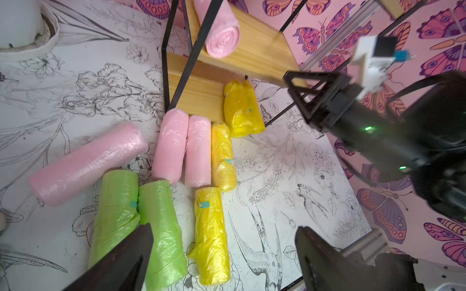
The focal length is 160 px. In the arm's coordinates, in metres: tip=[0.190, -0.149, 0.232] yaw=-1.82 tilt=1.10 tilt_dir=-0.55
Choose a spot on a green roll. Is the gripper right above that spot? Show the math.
Green roll: pixel (117, 218)
Going straight down, the gripper lands at: (161, 244)
Offset right in the picture ≈ -0.062 m
Offset up in the picture ≈ 0.026 m
Picture right, in the arm's axes = (cos(yaw), sin(yaw)) = (cos(-1.82), sin(-1.82)) = (-0.247, -0.969)
Picture up, in the arm's axes = (-sin(yaw), cos(yaw)) = (0.969, -0.247)
Move = offset right · picture right + offset up · picture up = -0.062 · (-0.247, -0.969) + 0.026 · (0.969, -0.247) = (0.041, 0.054) m
New position = tip + move = (0.190, -0.149) + (0.041, 0.054) = (0.231, -0.095) m
Length of the move = √(0.041² + 0.054²) = 0.068 m
Lined up (within 0.02 m)? 0.068 ≥ 0.02, so no
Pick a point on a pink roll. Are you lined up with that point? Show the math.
Pink roll: pixel (60, 180)
Going straight down, the gripper lands at: (161, 244)
Offset right in the picture ≈ -0.136 m
Offset up in the picture ≈ 0.065 m
Picture right, in the arm's axes = (cos(yaw), sin(yaw)) = (cos(-1.82), sin(-1.82)) = (-0.247, -0.969)
Picture up, in the arm's axes = (-sin(yaw), cos(yaw)) = (0.969, -0.247)
Move = offset right · picture right + offset up · picture up = -0.136 · (-0.247, -0.969) + 0.065 · (0.969, -0.247) = (0.097, 0.116) m
New position = tip + move = (0.190, -0.149) + (0.097, 0.116) = (0.287, -0.033) m
Length of the move = √(0.097² + 0.116²) = 0.151 m
Lined up (within 0.02 m)? 0.151 ≥ 0.02, so no
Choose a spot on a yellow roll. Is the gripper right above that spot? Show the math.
Yellow roll: pixel (224, 172)
Going straight down, the gripper lands at: (161, 244)
Offset right in the picture ≈ 0.099 m
Offset up in the picture ≈ 0.119 m
Picture right, in the arm's axes = (cos(yaw), sin(yaw)) = (cos(-1.82), sin(-1.82)) = (-0.247, -0.969)
Picture up, in the arm's axes = (-sin(yaw), cos(yaw)) = (0.969, -0.247)
Move = offset right · picture right + offset up · picture up = 0.099 · (-0.247, -0.969) + 0.119 · (0.969, -0.247) = (0.091, -0.125) m
New position = tip + move = (0.190, -0.149) + (0.091, -0.125) = (0.281, -0.274) m
Length of the move = √(0.091² + (-0.125)²) = 0.155 m
Lined up (within 0.02 m)? 0.155 ≥ 0.02, so no
